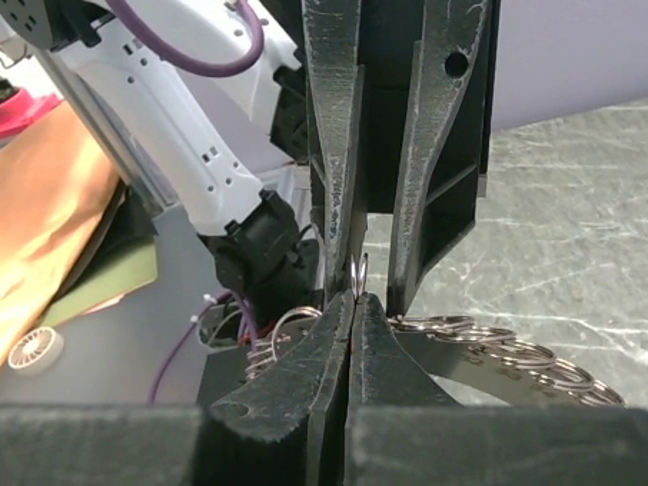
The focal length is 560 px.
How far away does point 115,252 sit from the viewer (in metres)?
0.84

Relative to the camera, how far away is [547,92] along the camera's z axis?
74.7 cm

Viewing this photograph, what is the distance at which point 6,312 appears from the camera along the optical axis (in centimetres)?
76.9

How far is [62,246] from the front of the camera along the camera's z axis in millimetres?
852

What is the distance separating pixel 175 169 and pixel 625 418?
50.4cm

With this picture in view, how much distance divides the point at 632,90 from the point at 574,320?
41.6 cm

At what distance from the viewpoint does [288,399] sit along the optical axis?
3.17 inches

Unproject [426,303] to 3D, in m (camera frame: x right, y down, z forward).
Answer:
(0.107, 0.063, 0.579)

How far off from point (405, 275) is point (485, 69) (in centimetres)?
8.8

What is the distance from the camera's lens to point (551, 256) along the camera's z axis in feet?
1.85

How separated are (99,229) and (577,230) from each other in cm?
67.7

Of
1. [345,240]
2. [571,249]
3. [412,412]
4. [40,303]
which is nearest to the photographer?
[412,412]

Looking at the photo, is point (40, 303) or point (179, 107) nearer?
point (179, 107)

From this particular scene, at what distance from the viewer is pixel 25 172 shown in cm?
95.6

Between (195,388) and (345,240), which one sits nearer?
(345,240)

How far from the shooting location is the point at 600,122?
0.70m

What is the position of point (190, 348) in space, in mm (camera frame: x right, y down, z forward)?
(-147, 117, 646)
